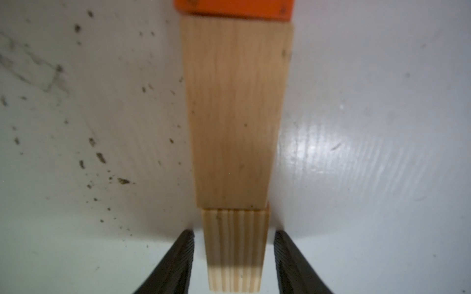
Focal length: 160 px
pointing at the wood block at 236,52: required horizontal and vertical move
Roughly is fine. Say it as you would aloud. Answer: right zero centimetres, then up nine centimetres
